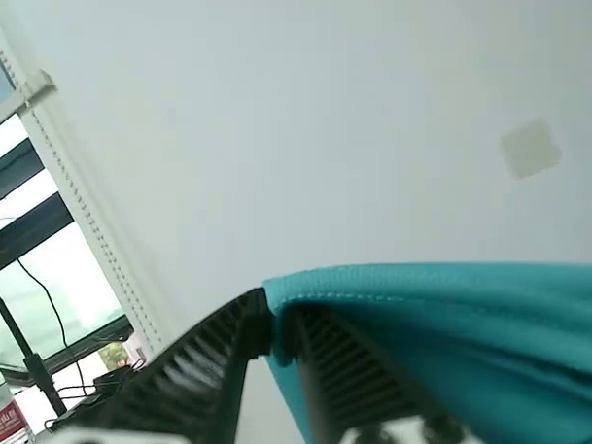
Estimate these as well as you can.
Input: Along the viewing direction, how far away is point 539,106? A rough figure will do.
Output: Approx. 0.53 m
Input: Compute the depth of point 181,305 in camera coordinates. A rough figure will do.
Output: Approx. 0.62 m
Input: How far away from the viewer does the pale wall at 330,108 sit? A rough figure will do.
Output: Approx. 0.57 m
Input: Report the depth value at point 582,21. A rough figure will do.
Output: Approx. 0.52 m
